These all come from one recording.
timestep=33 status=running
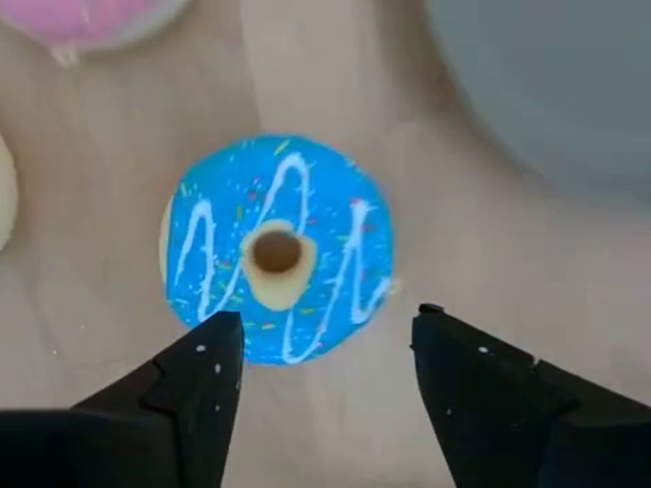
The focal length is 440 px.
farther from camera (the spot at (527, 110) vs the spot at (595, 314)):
The spot at (595, 314).
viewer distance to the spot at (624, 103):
17.5 cm.
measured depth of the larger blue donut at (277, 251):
16.2 cm.
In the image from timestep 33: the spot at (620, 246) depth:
20.7 cm.
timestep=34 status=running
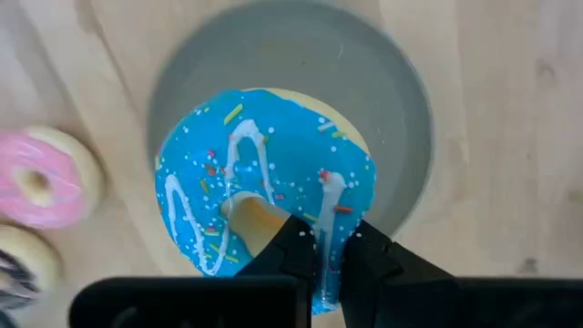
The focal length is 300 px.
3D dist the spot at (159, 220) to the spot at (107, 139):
8.1 cm.
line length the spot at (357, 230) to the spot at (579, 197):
25.4 cm.
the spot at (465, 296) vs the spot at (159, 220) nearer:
The spot at (465, 296).
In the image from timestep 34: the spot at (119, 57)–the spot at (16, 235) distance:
19.3 cm.
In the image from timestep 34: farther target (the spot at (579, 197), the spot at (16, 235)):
The spot at (16, 235).
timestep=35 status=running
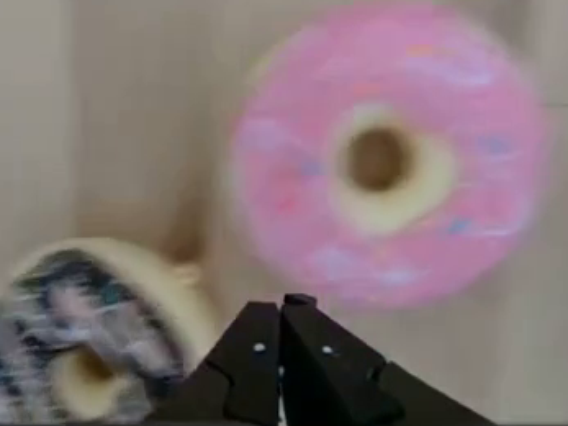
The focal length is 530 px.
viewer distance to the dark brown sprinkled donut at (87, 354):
17.9 cm.
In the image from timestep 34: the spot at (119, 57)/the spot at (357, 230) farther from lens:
The spot at (119, 57).
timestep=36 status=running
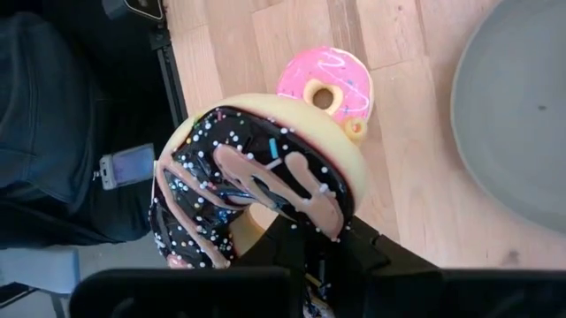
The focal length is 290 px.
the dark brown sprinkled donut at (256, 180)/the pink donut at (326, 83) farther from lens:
The pink donut.
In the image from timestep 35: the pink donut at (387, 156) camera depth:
15.8 cm.
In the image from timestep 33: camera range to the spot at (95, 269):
17.0 cm.
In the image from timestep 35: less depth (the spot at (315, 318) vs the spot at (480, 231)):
The spot at (315, 318).
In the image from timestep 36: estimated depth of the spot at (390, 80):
24.7 cm.
